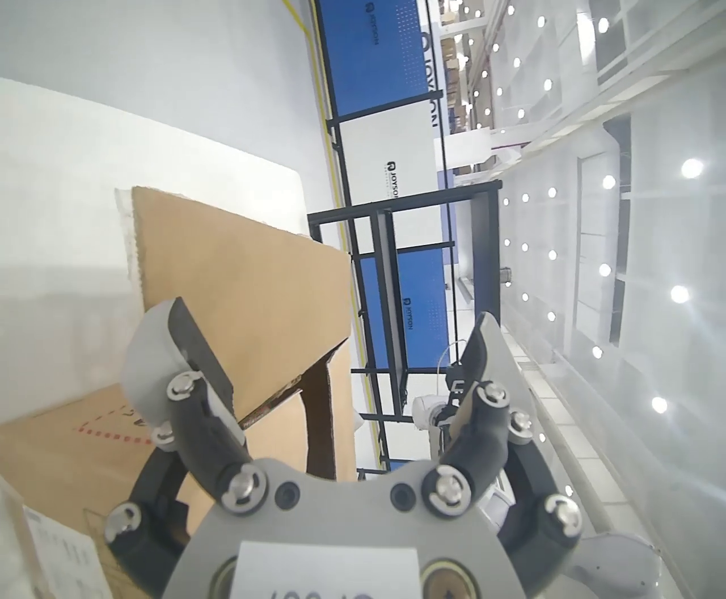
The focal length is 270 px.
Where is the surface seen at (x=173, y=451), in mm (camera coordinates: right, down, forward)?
(-53, 45, 80)

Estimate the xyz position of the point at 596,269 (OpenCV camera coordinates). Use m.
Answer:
(4.174, -0.589, 4.337)

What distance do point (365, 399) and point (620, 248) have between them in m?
4.457

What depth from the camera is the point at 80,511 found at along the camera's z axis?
12.0 cm

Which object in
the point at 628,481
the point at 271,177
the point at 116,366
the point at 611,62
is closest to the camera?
the point at 116,366

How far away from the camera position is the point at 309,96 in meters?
2.346

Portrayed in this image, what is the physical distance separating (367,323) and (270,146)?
2074 mm

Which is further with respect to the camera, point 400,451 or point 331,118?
point 400,451

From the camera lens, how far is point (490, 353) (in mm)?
99

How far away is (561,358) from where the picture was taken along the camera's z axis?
5269 mm

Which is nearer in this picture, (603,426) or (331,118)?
(331,118)

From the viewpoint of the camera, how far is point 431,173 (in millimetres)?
2615

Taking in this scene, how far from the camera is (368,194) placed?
2.841 meters

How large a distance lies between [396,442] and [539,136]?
558.2cm

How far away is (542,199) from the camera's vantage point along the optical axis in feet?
17.366

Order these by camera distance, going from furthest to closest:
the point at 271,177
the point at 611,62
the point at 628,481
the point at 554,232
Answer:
the point at 554,232, the point at 628,481, the point at 611,62, the point at 271,177

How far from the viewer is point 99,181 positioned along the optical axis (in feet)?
0.742

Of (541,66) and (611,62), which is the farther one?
(541,66)

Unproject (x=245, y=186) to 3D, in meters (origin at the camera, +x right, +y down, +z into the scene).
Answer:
(-0.165, -0.191, 0.437)

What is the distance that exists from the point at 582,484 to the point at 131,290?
6.374 m

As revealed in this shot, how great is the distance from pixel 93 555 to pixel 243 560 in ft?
0.526

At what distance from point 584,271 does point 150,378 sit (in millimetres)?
6231

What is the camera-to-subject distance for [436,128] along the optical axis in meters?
2.510
